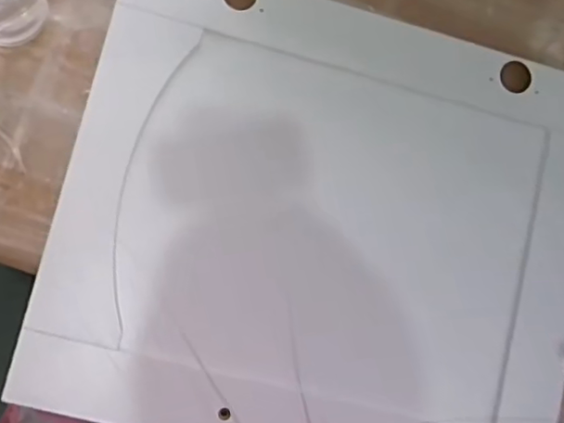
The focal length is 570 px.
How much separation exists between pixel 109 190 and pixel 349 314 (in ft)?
0.64

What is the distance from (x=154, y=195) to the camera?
15.86 inches

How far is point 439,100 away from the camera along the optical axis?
1.487 feet

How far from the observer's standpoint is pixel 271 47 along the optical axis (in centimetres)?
42.5

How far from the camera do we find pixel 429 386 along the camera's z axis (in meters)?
0.44

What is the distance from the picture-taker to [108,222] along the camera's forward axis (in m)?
0.39

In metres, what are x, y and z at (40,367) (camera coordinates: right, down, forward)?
(-0.163, 0.104, 0.370)

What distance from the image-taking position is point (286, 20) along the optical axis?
0.43 metres

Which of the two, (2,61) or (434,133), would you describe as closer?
(2,61)

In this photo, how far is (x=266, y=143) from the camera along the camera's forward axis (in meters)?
0.42

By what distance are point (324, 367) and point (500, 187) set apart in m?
0.19

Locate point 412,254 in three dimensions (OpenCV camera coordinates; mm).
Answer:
(95, 32, 444)

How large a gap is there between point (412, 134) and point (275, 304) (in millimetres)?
165

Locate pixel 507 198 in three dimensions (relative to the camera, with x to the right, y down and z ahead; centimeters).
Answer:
(16.9, -1.0, 46.0)

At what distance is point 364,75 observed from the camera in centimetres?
43.9

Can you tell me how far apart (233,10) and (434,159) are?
18.8 cm

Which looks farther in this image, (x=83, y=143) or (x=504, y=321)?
(x=504, y=321)

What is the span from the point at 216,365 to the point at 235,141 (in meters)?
0.16

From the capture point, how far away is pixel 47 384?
1.216 ft

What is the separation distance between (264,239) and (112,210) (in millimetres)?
112
